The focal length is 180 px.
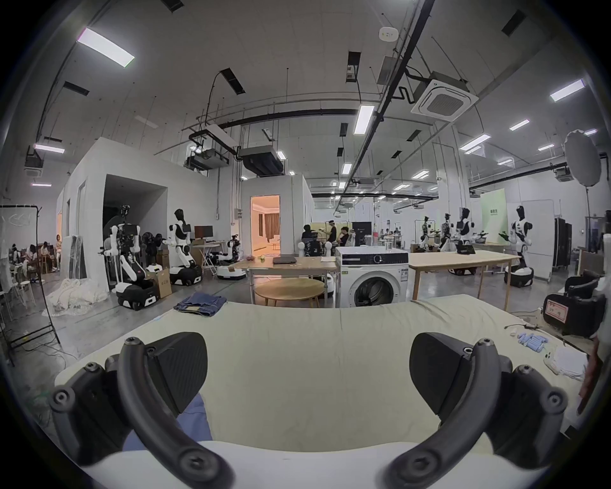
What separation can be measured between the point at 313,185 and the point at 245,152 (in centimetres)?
422.3

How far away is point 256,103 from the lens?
14.199 feet

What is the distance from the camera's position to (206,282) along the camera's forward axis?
341.2cm

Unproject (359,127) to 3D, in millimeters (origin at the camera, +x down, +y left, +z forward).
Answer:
(-2733, -1232, 3519)

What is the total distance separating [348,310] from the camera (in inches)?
38.93

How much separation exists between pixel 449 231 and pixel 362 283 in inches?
183.64

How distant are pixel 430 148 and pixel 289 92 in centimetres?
584.2

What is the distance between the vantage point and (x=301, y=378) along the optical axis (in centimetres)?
46.7

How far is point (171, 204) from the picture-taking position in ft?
12.95

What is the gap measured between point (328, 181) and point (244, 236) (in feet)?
15.43

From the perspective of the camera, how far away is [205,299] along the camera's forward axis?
0.99 m

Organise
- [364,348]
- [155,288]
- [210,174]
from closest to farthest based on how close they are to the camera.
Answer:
[364,348] → [155,288] → [210,174]

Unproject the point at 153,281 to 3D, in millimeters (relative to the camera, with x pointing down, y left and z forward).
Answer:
(566, 2386, 2144)

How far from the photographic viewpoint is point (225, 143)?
3.90 meters

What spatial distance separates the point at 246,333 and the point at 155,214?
5112 millimetres

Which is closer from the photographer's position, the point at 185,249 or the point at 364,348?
the point at 364,348

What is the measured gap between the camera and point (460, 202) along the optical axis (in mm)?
4800

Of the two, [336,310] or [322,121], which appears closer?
[336,310]

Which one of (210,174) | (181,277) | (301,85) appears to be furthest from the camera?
(210,174)

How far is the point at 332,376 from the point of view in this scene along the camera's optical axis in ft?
1.54

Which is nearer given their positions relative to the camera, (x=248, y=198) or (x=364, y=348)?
(x=364, y=348)

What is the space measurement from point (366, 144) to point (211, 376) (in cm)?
600.5

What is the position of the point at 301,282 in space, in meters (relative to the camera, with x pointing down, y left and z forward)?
(0.439, 0.052, 2.116)
